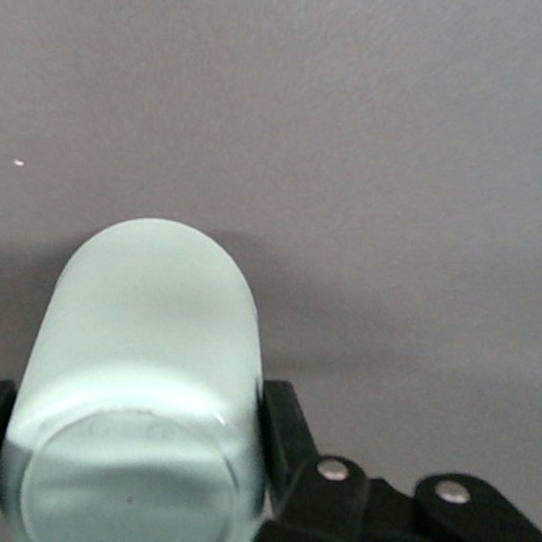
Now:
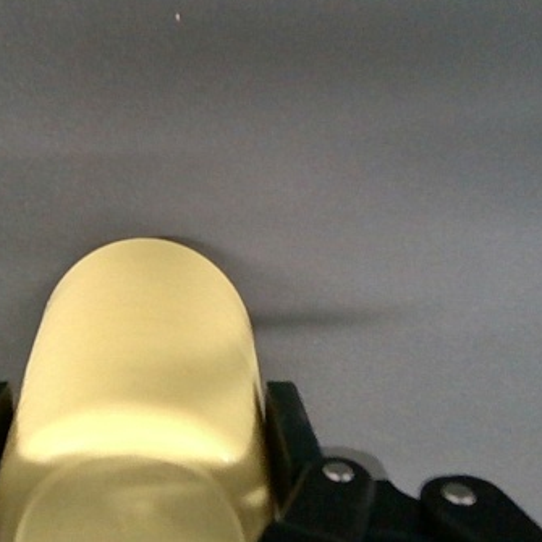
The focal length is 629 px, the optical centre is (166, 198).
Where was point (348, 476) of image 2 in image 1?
on the gripper
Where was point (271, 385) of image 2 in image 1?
on the gripper
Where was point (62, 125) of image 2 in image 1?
out of view
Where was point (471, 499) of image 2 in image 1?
on the gripper
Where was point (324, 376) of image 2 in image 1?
out of view
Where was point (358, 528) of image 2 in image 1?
on the gripper
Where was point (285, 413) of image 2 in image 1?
on the gripper
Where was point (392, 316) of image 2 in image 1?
out of view
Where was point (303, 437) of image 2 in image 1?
on the gripper
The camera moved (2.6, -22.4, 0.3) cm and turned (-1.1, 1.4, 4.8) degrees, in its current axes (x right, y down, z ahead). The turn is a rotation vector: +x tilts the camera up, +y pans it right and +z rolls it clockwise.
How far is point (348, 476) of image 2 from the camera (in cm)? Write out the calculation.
Same point in image 1: it moves with the camera, so can't triangulate
Depth by eye ~ 11.0 cm
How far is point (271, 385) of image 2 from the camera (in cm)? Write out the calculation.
Same point in image 1: it moves with the camera, so can't triangulate
Depth by eye ~ 15.2 cm
